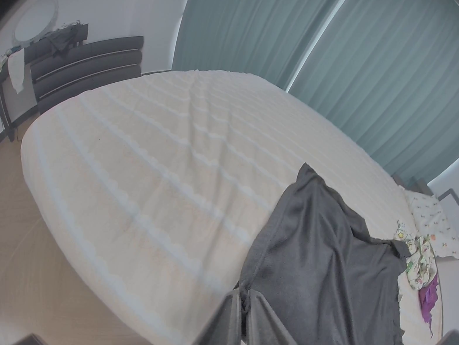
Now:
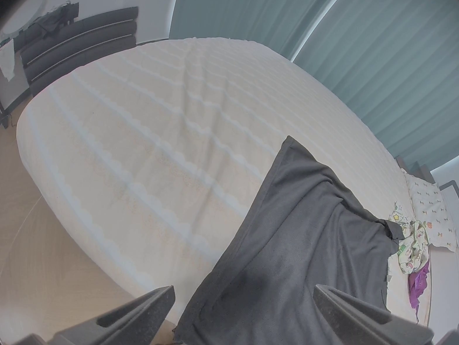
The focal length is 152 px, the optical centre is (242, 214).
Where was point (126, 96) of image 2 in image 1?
[133, 125]
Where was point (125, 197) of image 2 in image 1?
[132, 229]
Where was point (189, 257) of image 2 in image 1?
[200, 294]
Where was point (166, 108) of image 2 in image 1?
[173, 140]
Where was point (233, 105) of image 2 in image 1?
[237, 137]
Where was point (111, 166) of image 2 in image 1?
[118, 196]
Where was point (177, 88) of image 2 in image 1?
[183, 120]
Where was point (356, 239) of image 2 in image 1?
[365, 263]
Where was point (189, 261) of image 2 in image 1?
[200, 298]
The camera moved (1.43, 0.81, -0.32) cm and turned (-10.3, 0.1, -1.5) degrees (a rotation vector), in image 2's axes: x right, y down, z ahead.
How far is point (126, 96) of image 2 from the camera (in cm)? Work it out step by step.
Match in image 1: (133, 125)
Lens distortion: too large to triangulate
Estimated depth ≈ 21.2 cm
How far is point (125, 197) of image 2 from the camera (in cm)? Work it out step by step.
Match in image 1: (132, 229)
Lens distortion: too large to triangulate
Estimated depth ≈ 16.7 cm
